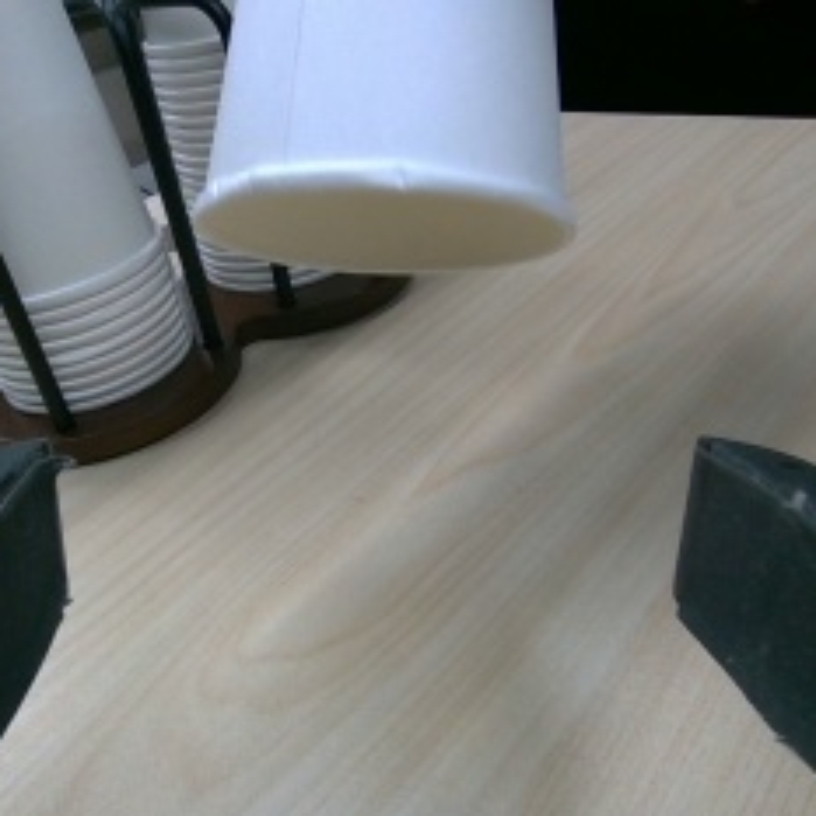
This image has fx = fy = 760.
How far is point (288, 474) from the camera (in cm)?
23.7
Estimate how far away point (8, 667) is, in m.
0.08
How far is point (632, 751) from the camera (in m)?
0.15
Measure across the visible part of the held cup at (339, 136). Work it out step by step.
Physical size ≈ 6.2 cm
Opposite edges: (215, 136), (558, 136)
Size in pixels = 558 - 215 = 343 px
